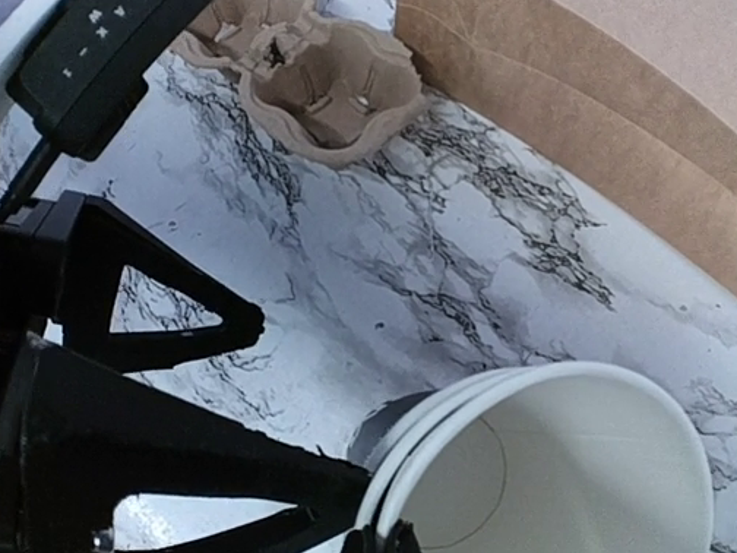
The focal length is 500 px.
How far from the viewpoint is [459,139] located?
325 mm

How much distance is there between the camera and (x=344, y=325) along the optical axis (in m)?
0.281

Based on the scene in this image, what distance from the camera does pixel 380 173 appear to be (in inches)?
12.40

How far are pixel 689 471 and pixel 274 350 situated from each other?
0.718 ft

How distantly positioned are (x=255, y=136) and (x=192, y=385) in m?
0.166

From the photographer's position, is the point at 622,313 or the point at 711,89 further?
the point at 622,313

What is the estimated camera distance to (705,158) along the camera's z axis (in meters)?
0.233

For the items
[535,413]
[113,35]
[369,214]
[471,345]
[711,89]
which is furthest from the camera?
[369,214]

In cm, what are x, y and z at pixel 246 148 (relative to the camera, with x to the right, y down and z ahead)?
(-8.1, -8.5, 32.1)

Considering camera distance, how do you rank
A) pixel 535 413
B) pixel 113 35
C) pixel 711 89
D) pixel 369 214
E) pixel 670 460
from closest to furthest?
pixel 113 35 < pixel 670 460 < pixel 535 413 < pixel 711 89 < pixel 369 214

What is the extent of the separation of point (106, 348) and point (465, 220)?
0.216 m

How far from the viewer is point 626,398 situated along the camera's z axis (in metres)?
0.107

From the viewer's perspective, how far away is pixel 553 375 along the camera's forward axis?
0.345ft

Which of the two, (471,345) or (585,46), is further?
(471,345)

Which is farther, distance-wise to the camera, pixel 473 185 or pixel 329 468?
pixel 473 185

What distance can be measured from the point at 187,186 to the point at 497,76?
8.23 inches

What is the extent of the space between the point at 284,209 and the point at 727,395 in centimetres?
31.2

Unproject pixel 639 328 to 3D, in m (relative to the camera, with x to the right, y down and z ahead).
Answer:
(0.168, 0.031, 0.281)

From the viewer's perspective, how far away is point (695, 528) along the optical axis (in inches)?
3.92

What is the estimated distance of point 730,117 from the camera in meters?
0.198

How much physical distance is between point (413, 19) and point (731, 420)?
0.334 meters

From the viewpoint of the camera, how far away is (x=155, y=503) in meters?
0.243

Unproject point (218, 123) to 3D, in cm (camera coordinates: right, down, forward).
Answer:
(-10.4, -10.6, 32.9)
